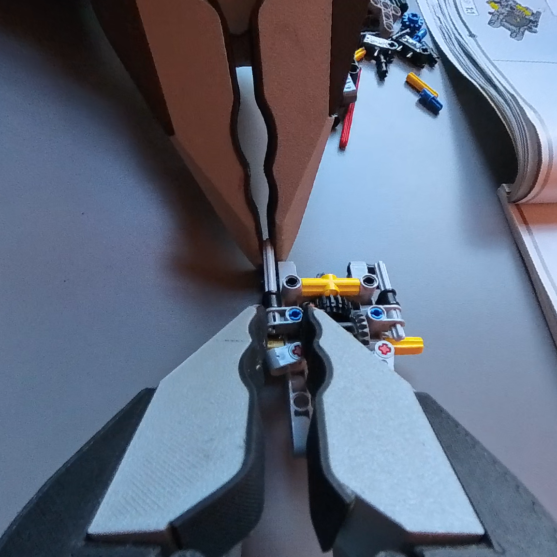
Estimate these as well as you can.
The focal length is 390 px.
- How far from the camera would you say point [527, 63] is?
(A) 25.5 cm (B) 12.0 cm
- (A) 25.5 cm
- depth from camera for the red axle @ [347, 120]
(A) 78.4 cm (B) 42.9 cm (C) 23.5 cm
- (C) 23.5 cm
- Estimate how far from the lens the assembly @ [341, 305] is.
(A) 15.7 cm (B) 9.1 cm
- (A) 15.7 cm
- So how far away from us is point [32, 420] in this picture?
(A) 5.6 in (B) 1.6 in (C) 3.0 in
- (A) 5.6 in
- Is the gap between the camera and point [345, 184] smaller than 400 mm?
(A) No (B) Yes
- (B) Yes
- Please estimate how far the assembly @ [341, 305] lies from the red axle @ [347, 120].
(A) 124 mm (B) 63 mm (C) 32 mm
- (A) 124 mm
